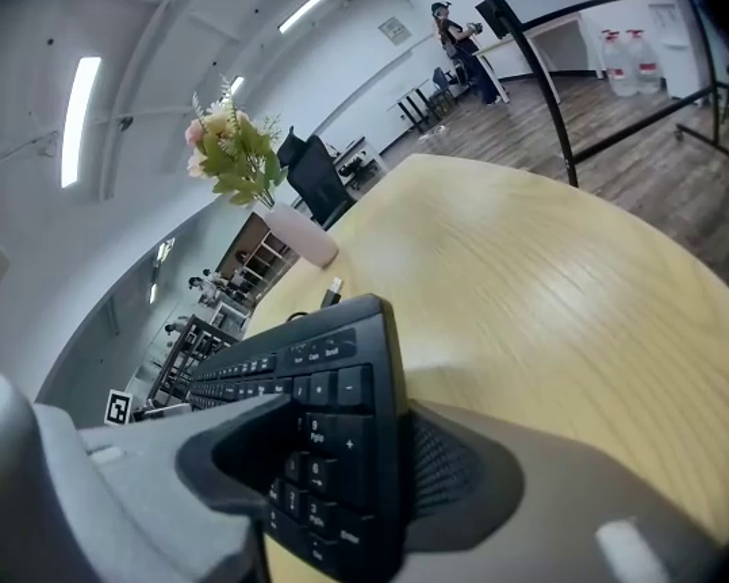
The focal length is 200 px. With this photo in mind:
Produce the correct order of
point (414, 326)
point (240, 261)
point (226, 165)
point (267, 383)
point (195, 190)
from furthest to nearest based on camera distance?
point (240, 261) → point (195, 190) → point (226, 165) → point (414, 326) → point (267, 383)

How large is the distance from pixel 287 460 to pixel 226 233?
20.326ft

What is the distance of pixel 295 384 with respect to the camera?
0.089 metres

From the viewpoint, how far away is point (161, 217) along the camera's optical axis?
2611mm

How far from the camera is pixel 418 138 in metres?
3.380

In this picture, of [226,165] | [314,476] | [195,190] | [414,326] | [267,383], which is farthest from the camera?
[195,190]

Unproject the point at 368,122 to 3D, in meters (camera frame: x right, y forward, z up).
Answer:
(0.166, 3.904, 3.827)

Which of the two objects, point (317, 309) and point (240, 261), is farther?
point (240, 261)

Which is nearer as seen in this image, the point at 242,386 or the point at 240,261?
the point at 242,386

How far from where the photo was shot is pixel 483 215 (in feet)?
0.528

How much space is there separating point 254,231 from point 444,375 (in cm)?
620.0

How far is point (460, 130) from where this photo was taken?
2.348 m

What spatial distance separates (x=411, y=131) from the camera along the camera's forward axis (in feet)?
13.187

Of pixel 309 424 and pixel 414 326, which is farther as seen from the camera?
pixel 414 326

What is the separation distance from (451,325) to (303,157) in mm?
1457

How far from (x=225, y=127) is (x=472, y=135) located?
2.909m

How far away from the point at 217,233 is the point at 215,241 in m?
0.235

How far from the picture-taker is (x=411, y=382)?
0.398ft

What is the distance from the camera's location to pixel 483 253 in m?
0.141

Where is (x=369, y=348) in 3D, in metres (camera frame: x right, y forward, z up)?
(0.002, 0.079, -0.023)

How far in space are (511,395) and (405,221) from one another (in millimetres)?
217

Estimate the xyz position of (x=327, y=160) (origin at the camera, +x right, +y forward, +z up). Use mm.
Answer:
(-206, 1100, 792)

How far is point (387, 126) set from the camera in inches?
156.81
